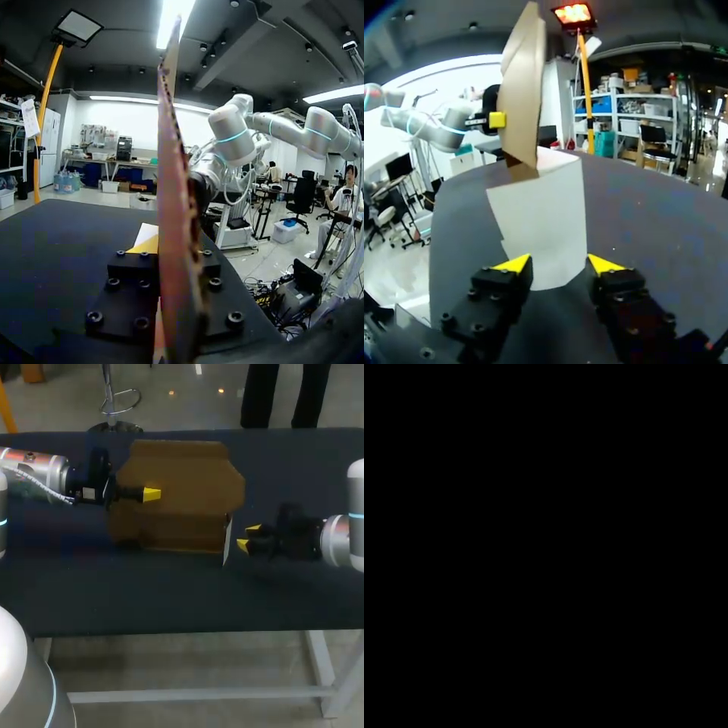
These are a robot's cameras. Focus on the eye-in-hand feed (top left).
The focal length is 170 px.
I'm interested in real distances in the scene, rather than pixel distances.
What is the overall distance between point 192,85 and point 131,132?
2217mm

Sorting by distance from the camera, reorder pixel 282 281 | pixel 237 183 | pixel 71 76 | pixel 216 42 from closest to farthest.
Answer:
pixel 282 281, pixel 237 183, pixel 216 42, pixel 71 76

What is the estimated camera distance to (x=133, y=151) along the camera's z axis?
460.2 cm

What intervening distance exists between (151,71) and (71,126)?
9.359 feet

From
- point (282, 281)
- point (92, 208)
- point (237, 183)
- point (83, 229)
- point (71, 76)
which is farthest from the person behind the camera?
point (71, 76)

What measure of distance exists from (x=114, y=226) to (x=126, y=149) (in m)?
4.008

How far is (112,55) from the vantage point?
118.21 inches

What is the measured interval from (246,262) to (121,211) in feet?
5.140

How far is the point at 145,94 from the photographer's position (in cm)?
414.5

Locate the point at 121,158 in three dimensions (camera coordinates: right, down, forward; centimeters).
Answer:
(-155.0, -61.6, 418.9)

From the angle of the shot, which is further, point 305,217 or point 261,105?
point 261,105

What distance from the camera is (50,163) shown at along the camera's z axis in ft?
10.852

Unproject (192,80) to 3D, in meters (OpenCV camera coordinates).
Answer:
(0.363, -2.800, 4.136)

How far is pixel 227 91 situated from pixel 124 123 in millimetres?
3267

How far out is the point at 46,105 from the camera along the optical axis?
3391 mm

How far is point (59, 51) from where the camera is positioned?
614 mm

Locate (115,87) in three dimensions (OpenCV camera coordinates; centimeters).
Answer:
(-179.7, -263.9, 393.6)

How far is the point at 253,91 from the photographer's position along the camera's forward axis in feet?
13.819

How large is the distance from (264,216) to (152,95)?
4053 millimetres

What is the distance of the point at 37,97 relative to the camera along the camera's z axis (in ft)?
9.535

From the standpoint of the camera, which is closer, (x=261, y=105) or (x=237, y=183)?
(x=237, y=183)

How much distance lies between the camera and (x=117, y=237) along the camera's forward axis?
17.10 inches

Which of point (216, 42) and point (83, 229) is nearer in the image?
point (83, 229)
